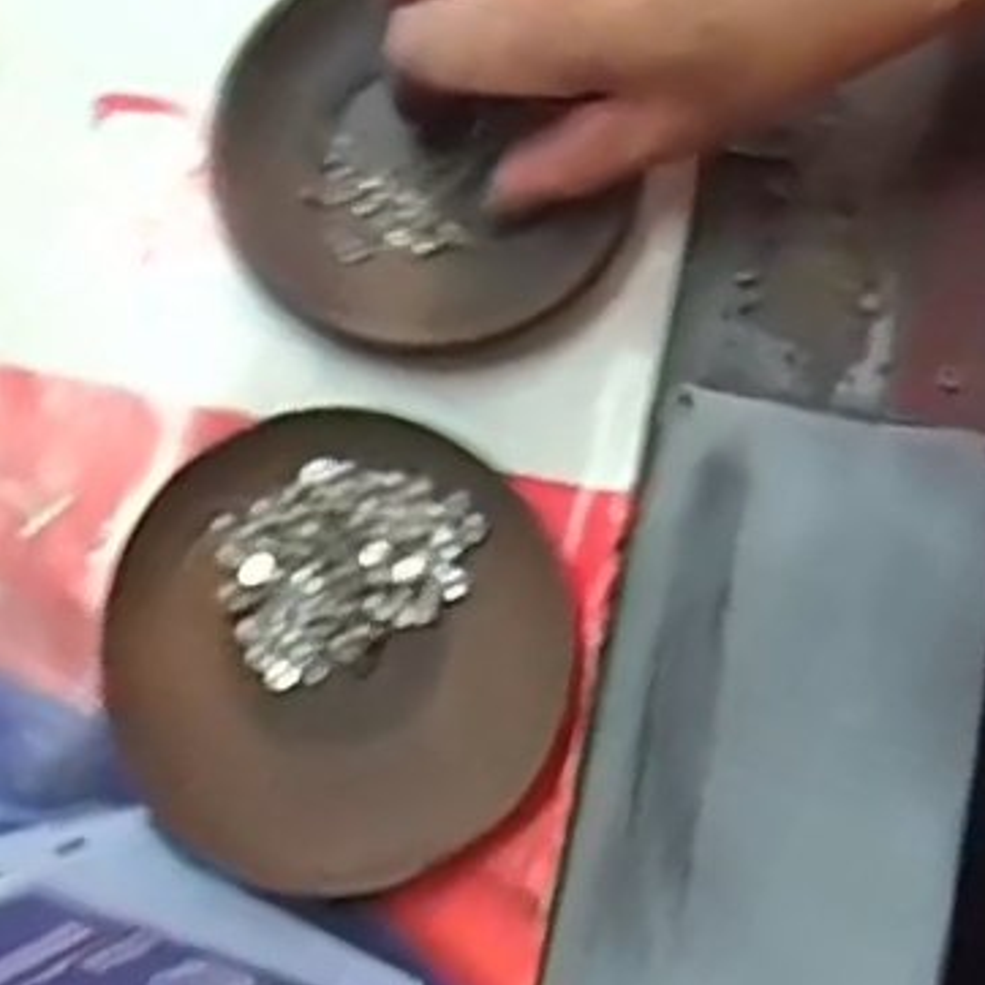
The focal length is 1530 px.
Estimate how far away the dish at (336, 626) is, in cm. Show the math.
Edges: (336, 409), (336, 900)
True span ≈ 12.5 cm
Span in pixels = 900 - 409 = 491 px
Distance = focal length · true span / span in pixels = 1530 · 12.5 / 491 = 39.0 cm
